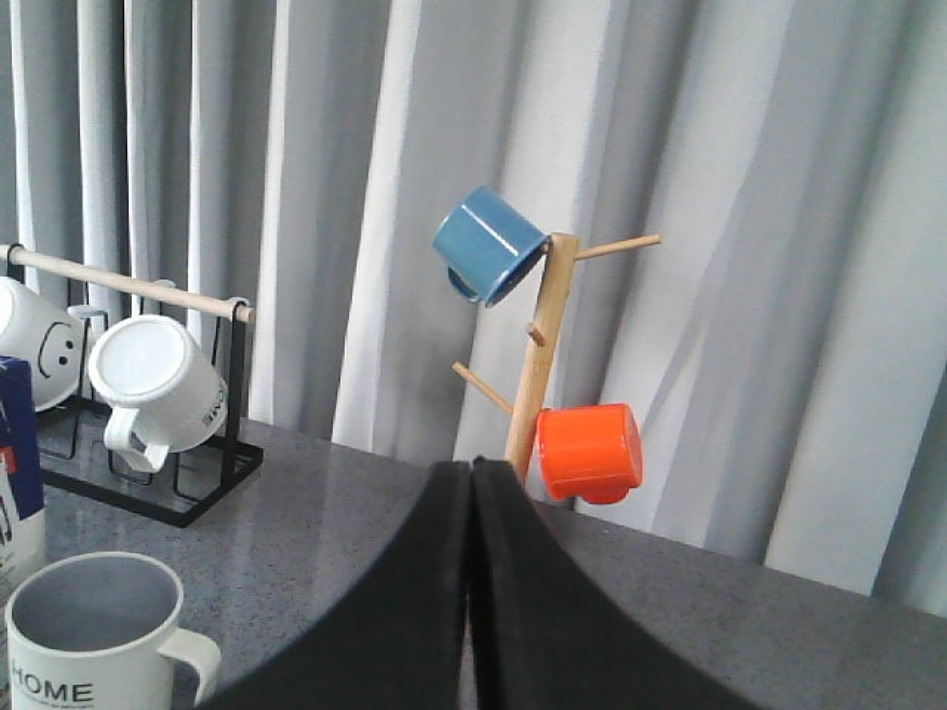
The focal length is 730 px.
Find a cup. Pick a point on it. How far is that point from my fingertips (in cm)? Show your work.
Where the fingertips would meet: pixel (487, 537), depth ≈ 11.7 cm
Cup: pixel (163, 391), depth ≈ 54.3 cm
Ahead = object depth - fingertip depth = 54.3 - 11.7 = 42.6 cm
Right of the fingertips ≈ -22.9 cm
Down from the fingertips ≈ 0.8 cm
Total distance = √(ahead² + right² + down²) = √(42.6² + (-22.9)² + 0.8²) = 48.4 cm
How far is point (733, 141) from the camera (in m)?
0.589
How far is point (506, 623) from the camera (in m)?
0.069
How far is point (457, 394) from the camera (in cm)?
77.4
